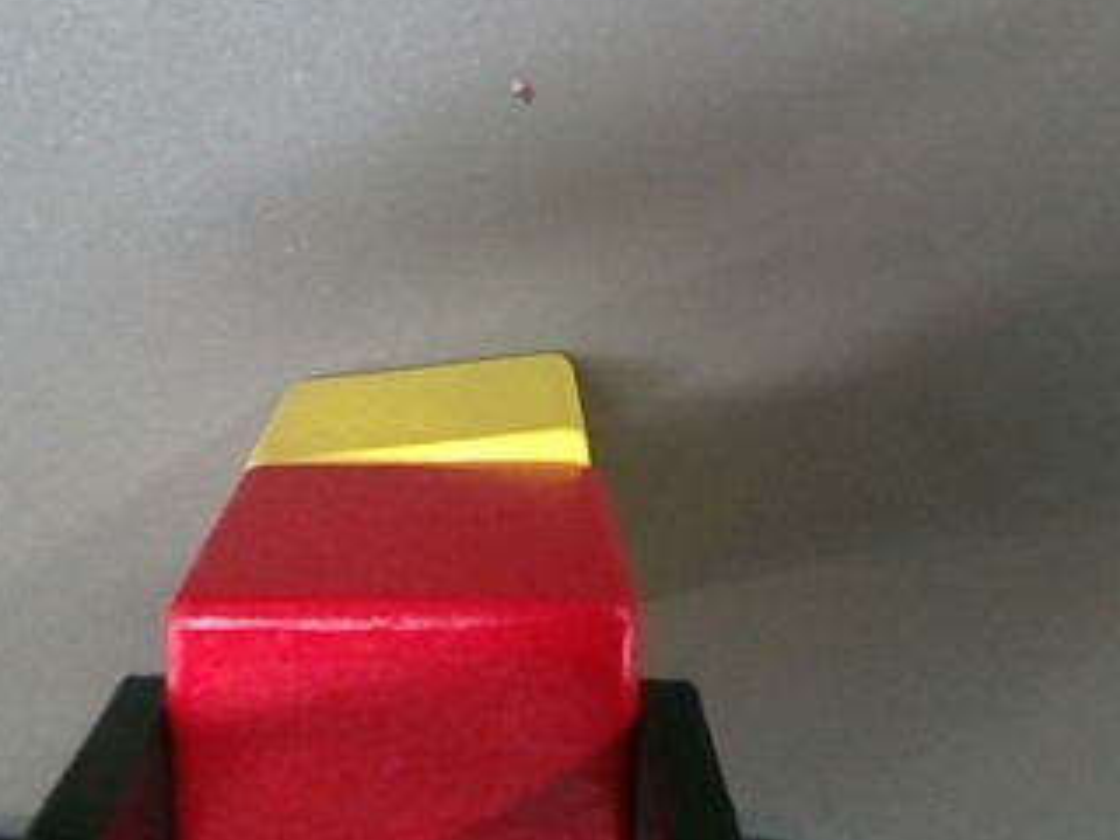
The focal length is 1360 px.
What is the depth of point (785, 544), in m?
0.243
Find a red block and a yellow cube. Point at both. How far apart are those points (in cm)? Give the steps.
Red block: pixel (404, 747), depth ~ 14.9 cm
Yellow cube: pixel (418, 414), depth ~ 21.4 cm
Gap in the image plane ~ 2.8 cm
Depth gap = 21.4 - 14.9 = 6.5 cm
Straight-line distance = sqrt(gap in the image plane**2 + depth gap**2) = sqrt(2.8**2 + 6.5**2) = 7.1 cm
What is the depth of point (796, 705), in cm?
24.8
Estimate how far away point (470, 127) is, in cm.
23.1
